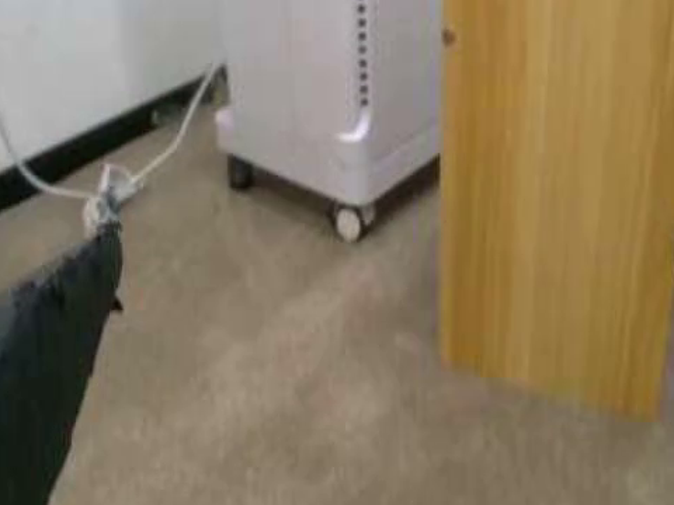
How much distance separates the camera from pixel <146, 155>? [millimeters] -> Estimated at 1302 mm.
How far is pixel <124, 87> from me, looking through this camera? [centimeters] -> Around 132.2 cm.
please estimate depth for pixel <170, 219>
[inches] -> I'd estimate 43.7 in.
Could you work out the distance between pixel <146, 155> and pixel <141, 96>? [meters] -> I get 0.112 m.
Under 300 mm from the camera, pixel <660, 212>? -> No.
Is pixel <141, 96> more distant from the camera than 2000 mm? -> No.
